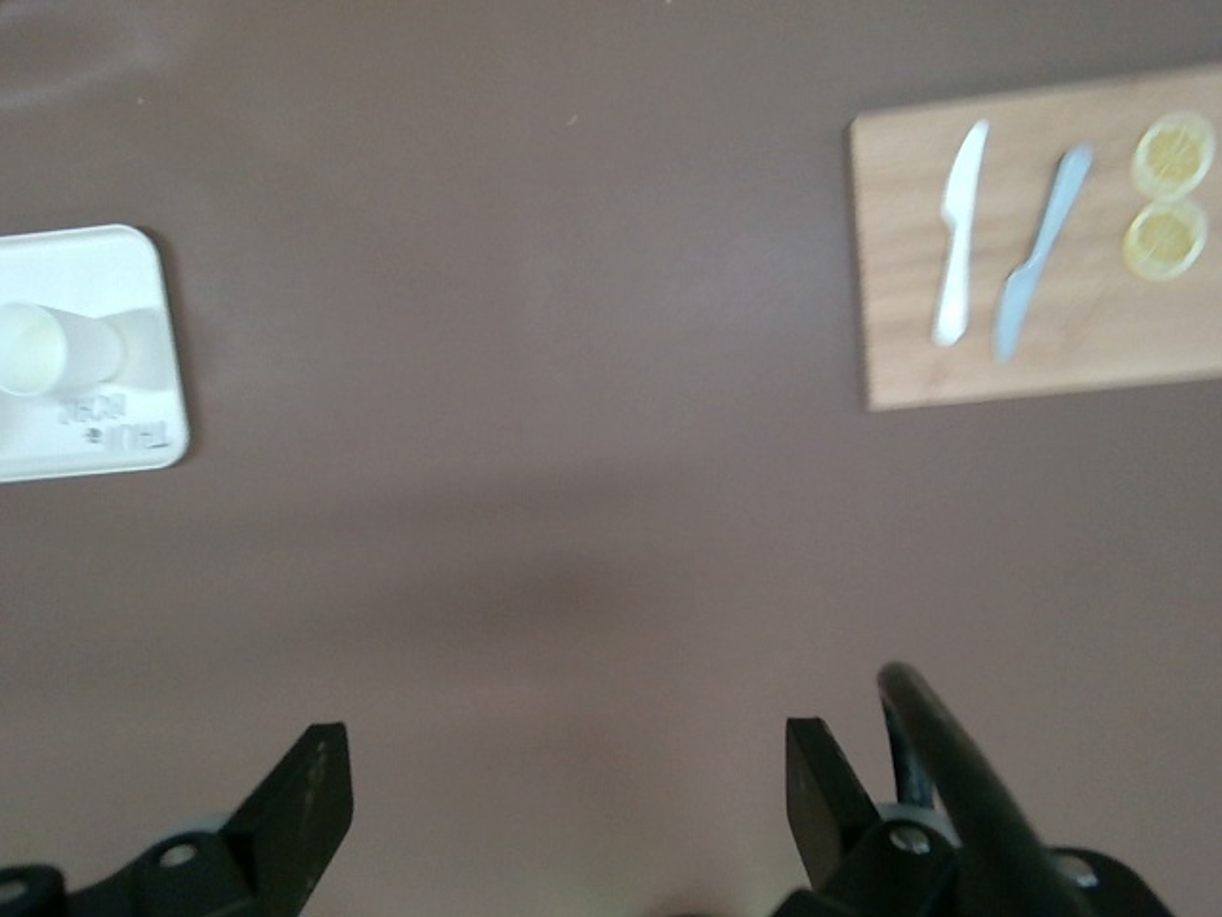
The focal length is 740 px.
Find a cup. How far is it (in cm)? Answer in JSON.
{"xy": [35, 352], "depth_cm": 62.6}
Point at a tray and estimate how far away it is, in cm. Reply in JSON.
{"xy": [115, 436], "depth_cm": 68.7}
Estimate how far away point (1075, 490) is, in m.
0.637
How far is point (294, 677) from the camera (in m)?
0.711
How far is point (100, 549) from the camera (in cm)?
70.7
